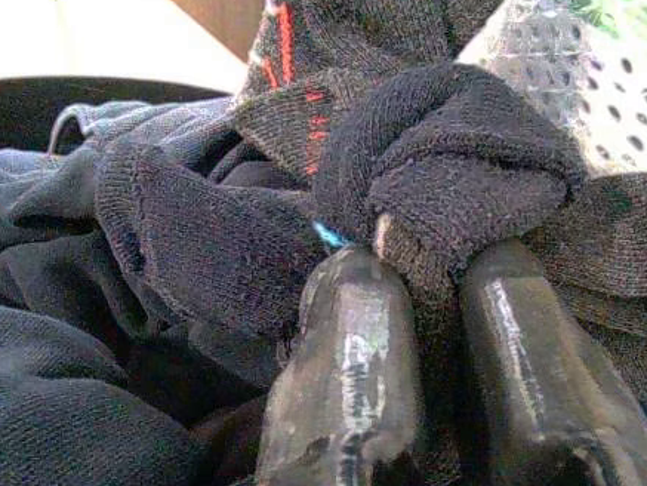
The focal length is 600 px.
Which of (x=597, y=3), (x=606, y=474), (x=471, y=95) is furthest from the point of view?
(x=597, y=3)

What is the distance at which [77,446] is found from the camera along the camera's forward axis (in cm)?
10.3

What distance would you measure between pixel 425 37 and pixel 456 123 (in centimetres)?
4.6

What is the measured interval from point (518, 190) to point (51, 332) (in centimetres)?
11.4

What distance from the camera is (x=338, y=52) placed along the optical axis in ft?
0.41

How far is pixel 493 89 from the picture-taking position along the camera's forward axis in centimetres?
9.9

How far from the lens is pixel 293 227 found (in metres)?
0.10

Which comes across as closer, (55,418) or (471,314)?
(471,314)

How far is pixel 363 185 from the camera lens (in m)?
0.09

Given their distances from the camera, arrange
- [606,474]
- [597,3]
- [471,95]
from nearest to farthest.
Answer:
[606,474] → [471,95] → [597,3]

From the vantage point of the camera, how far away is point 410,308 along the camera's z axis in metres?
0.07

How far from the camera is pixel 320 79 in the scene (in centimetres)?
12.0

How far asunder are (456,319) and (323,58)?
72 mm

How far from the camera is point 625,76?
0.14 m

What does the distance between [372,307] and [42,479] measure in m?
0.07

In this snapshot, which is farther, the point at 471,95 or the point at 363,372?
the point at 471,95

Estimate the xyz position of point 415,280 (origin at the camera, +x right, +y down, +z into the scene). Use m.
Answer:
(0.012, 0.005, 0.075)

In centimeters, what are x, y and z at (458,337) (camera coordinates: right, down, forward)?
(1.7, 1.2, 7.6)

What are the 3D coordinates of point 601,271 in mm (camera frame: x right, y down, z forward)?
(46, 5, 99)

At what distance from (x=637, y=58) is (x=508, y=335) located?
101 mm

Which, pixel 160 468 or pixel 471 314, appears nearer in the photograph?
pixel 471 314

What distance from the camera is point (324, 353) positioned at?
64 millimetres
